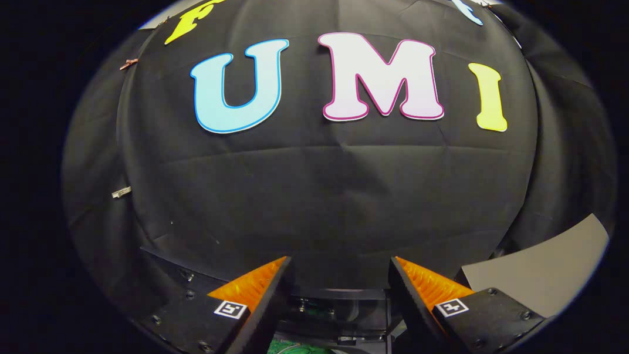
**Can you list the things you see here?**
I see colorful cut-out letters, black cloth, clips, a plain pale panel, and two gripper fingers with orange parts and square black-and-white markers.

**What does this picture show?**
It's a wide-angle view from a gripper with two orange-tipped fingers, facing a black cloth backdrop decorated with colorful letters, including a blue U, a pink-edged M and a yellow I.

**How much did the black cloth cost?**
I can't tell the cloth's price from a photo.

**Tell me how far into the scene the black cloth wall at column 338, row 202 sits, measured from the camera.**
Estimated at 54.1 centimetres.

